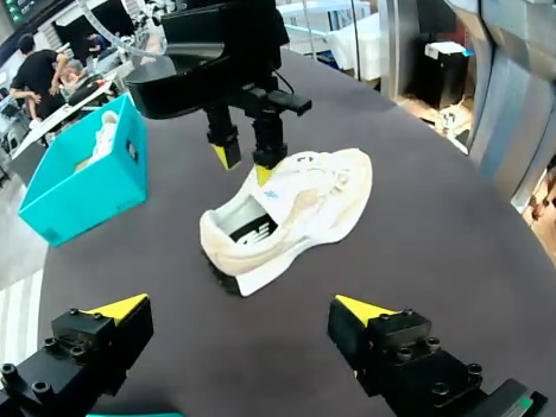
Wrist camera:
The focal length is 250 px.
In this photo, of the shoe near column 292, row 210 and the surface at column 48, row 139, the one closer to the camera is the shoe near column 292, row 210.
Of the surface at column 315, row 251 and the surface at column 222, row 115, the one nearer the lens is the surface at column 222, row 115.
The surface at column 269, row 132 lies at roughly 0.207 m from the camera.
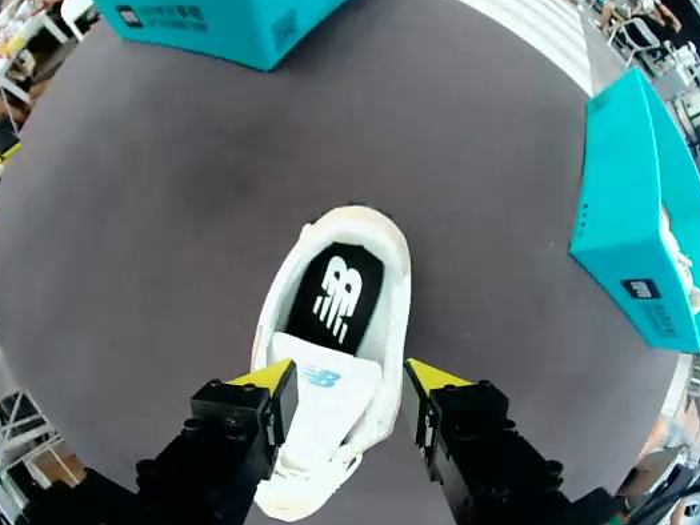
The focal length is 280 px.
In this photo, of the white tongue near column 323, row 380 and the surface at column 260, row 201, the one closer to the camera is the white tongue near column 323, row 380.
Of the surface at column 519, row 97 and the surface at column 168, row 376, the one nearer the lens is the surface at column 168, row 376.
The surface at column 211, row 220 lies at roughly 0.244 m from the camera.
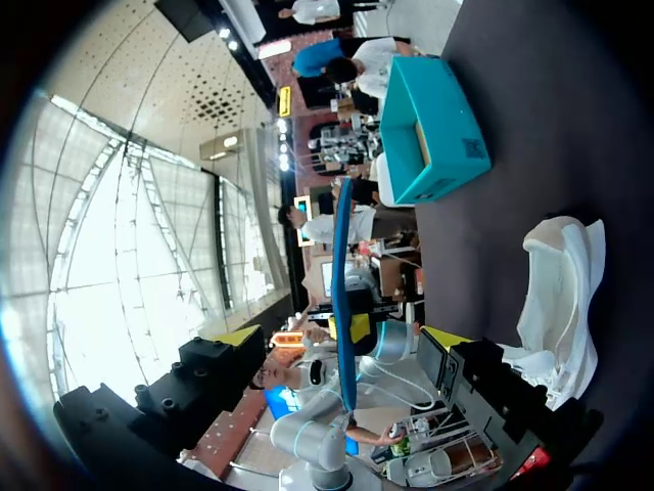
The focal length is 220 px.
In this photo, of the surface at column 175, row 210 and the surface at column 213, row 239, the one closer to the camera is the surface at column 175, row 210.
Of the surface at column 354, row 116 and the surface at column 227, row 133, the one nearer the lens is the surface at column 354, row 116.
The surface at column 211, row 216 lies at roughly 5.305 m from the camera.
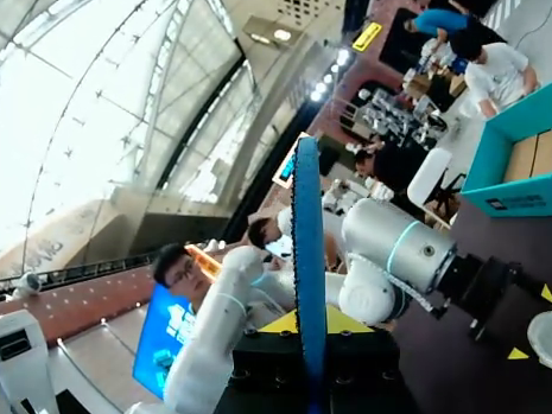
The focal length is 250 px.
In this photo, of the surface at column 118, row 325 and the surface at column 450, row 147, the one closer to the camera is the surface at column 118, row 325.
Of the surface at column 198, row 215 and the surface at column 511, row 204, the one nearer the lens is the surface at column 511, row 204.
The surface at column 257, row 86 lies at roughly 6.284 m from the camera.
